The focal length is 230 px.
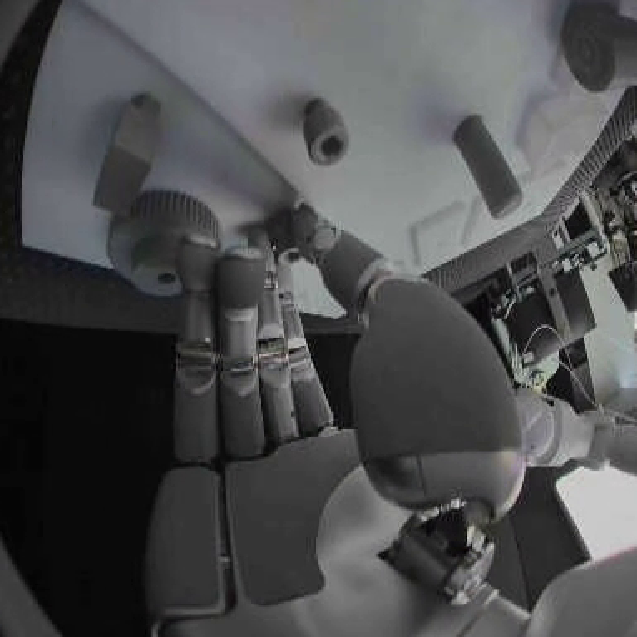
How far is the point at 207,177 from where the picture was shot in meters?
0.083

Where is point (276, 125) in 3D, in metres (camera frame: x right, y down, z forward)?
(-0.014, -0.049, 0.060)

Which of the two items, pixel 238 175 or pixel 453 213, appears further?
pixel 453 213

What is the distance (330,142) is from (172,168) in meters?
0.065

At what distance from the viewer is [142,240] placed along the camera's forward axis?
83 millimetres

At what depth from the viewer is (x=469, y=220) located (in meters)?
0.182

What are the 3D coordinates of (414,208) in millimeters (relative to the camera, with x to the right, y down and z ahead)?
(68, -63, 142)

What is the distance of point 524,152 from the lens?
0.326 ft

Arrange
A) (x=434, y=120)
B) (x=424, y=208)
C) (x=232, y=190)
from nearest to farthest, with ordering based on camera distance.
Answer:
(x=434, y=120) → (x=232, y=190) → (x=424, y=208)

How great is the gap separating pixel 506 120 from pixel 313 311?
0.904 ft

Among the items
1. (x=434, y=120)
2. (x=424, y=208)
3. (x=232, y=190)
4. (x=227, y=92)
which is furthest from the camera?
(x=424, y=208)

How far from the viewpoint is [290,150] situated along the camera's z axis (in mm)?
71

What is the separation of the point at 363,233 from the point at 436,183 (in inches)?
2.28

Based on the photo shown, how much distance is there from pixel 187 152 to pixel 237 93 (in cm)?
3.6

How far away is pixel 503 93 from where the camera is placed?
0.056 m

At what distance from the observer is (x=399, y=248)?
203 mm

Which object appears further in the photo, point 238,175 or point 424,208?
point 424,208

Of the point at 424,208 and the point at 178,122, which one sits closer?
the point at 178,122

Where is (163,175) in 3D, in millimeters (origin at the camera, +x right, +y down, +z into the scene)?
(-65, -46, 73)

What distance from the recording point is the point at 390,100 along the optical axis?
0.060m

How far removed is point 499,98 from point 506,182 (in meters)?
0.036

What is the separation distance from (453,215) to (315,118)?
0.520ft

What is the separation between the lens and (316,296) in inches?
10.35
